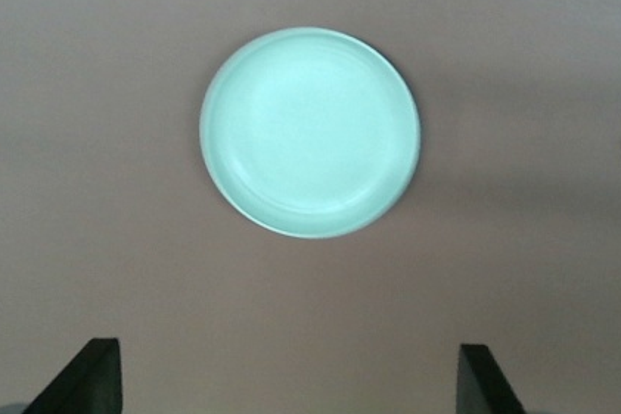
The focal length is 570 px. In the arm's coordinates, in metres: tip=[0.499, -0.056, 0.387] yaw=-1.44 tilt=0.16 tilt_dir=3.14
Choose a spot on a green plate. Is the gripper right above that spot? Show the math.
Green plate: pixel (309, 130)
Going straight down, the gripper lands at: (325, 118)
Offset right in the picture ≈ -0.016 m
Offset up in the picture ≈ -0.012 m
Picture right, in the arm's axes = (cos(yaw), sin(yaw)) = (cos(-1.44), sin(-1.44)) = (0.130, -0.991)
Picture up, in the arm's axes = (-sin(yaw), cos(yaw)) = (0.991, 0.130)
Move = offset right × picture right + offset up × picture up = -0.016 × (0.130, -0.991) + (-0.012) × (0.991, 0.130) = (-0.014, 0.014) m
New position = tip + move = (0.499, -0.056) + (-0.014, 0.014) = (0.485, -0.042) m
Length of the move = √((-0.014)² + 0.014²) = 0.01980 m
Lined up (within 0.02 m)? 0.01980 < 0.02, so yes
